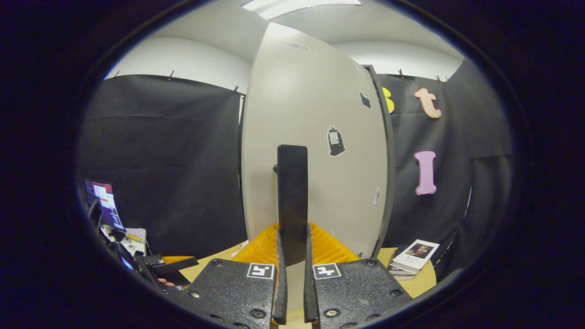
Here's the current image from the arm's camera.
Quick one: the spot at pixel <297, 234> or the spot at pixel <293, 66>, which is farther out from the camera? spot at pixel <293, 66>
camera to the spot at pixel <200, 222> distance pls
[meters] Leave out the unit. 0.525
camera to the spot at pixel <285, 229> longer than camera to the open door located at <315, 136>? No
